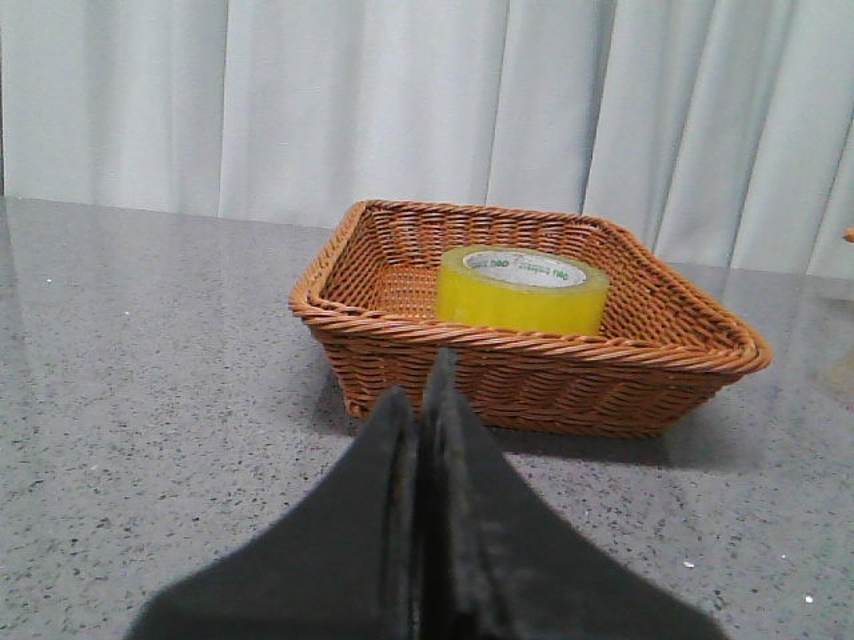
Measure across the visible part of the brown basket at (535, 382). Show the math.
Physical span ≈ 23.9 cm
Opposite edges: (290, 301), (762, 338)
Apparent span = sqrt((762 - 290)^2 + (338 - 301)^2) = 473 px
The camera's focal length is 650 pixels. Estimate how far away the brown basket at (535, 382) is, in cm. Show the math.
Depth = focal length * physical span / apparent span = 650 * 23.9 / 473 = 32.8 cm
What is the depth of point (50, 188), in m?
0.788
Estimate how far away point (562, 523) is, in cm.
7.7
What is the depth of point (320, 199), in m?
0.780
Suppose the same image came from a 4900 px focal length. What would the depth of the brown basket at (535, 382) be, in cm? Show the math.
Depth = focal length * physical span / apparent span = 4900 * 23.9 / 473 = 247.6 cm
